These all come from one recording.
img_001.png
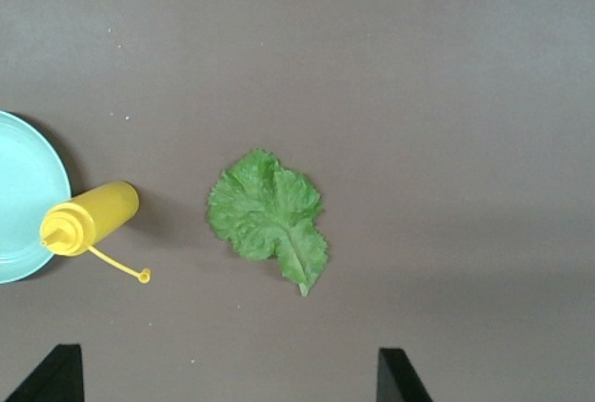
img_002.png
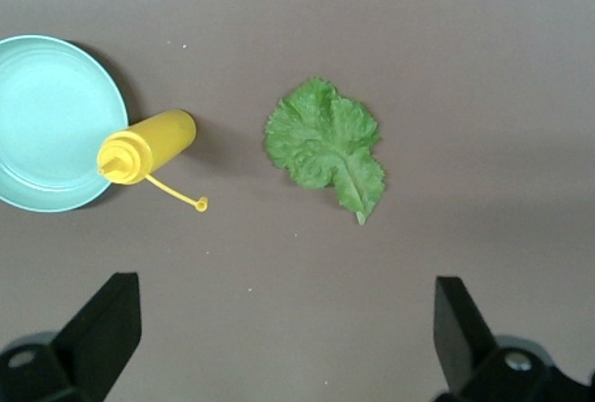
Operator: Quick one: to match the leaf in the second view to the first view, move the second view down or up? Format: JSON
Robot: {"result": "down"}
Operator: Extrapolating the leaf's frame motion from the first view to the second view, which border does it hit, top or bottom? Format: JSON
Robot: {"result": "top"}
